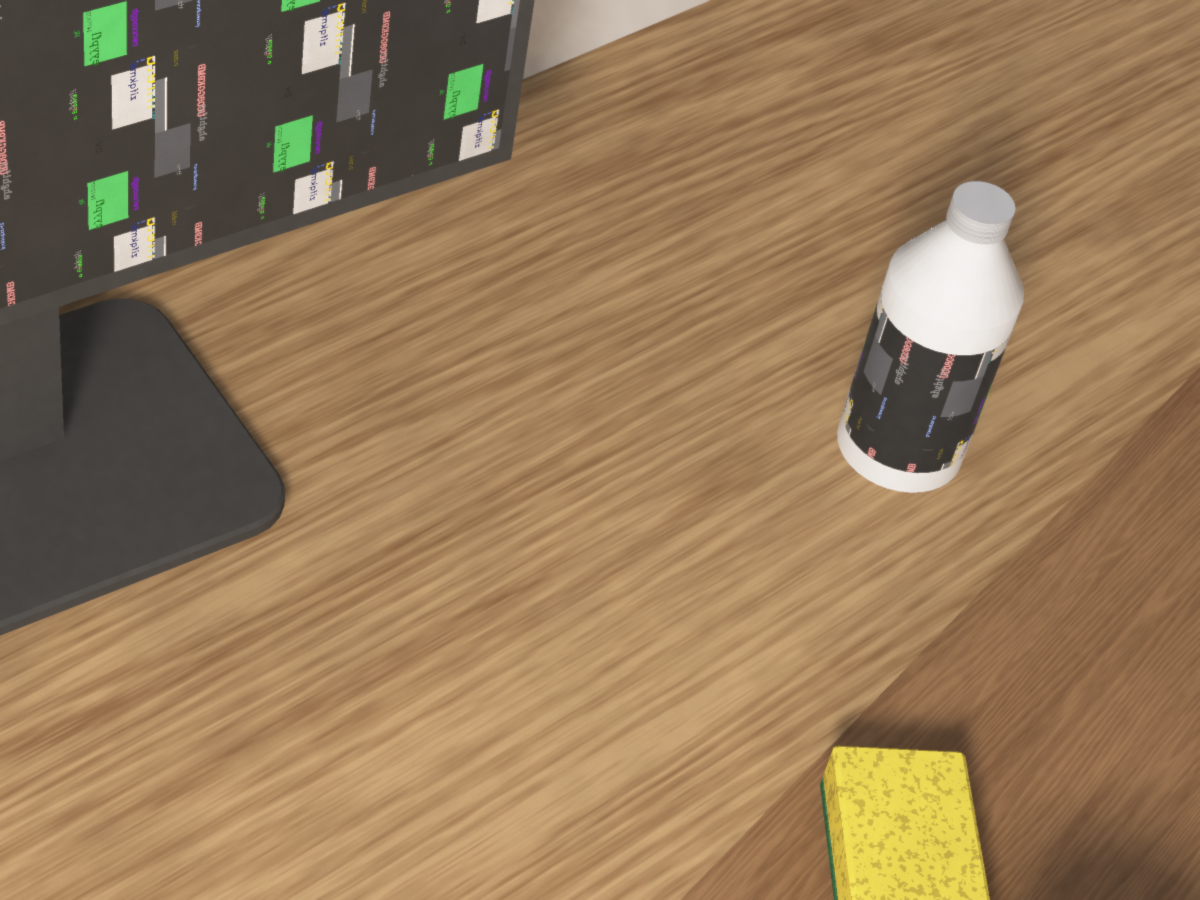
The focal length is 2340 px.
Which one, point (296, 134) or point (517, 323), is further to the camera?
point (517, 323)

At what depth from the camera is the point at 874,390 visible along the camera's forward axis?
1172mm

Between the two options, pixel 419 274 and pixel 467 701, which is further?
pixel 419 274

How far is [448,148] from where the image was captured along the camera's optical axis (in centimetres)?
113.5

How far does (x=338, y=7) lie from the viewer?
1.027 m

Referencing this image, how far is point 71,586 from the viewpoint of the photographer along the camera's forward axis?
107.8cm

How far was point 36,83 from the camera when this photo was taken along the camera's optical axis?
95.9cm

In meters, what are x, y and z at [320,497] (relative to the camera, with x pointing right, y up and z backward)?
(-0.137, -0.023, -1.148)

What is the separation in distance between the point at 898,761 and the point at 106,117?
447 millimetres

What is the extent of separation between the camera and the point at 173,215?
1058mm

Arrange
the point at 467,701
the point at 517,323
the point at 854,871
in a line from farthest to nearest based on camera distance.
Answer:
1. the point at 517,323
2. the point at 467,701
3. the point at 854,871

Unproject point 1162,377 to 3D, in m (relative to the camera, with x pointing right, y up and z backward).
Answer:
(0.310, 0.040, -1.291)

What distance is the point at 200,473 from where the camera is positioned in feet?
3.721

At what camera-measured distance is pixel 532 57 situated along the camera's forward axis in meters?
1.380

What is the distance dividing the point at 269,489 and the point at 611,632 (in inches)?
7.06

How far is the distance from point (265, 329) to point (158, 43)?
261mm

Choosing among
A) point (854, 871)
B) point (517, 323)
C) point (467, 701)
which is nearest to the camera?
point (854, 871)

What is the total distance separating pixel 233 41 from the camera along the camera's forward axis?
1005 mm

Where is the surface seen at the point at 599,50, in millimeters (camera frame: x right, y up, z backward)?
(0, 241, -1416)

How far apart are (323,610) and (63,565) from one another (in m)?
0.122

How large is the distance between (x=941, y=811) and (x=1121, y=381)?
345mm

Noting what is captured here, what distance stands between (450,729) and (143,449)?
0.213 metres
